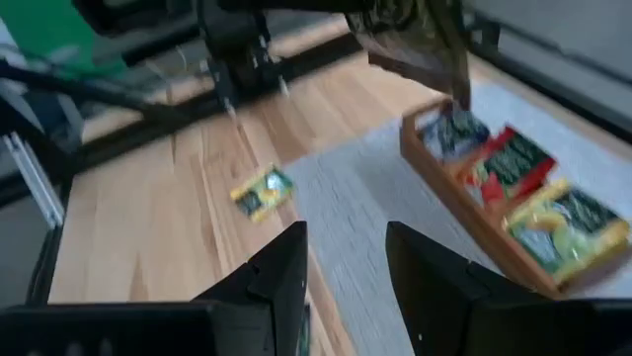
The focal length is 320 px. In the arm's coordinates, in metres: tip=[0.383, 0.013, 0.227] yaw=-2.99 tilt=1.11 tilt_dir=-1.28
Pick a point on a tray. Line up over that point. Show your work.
Tray: pixel (464, 212)
Where the gripper would land: below the image
Error right in the image ~ 0.087 m
Error up in the image ~ 0.139 m
Image right, in the arm's axes = (cos(yaw), sin(yaw)) = (cos(-2.99), sin(-2.99)) = (-0.989, -0.151)
Image up, in the arm's axes = (-sin(yaw), cos(yaw)) = (0.151, -0.989)
Move = error right * image right + error up * image up = 0.087 * (-0.989, -0.151) + 0.139 * (0.151, -0.989) = (-0.065, -0.151) m
Target = tip + move = (0.383, 0.013) + (-0.065, -0.151) = (0.318, -0.138) m
Distance to move = sqrt((-0.065)**2 + (-0.151)**2) = 0.164 m
Lined up before moving (within 0.02 m)? 0.164 >= 0.02, so no
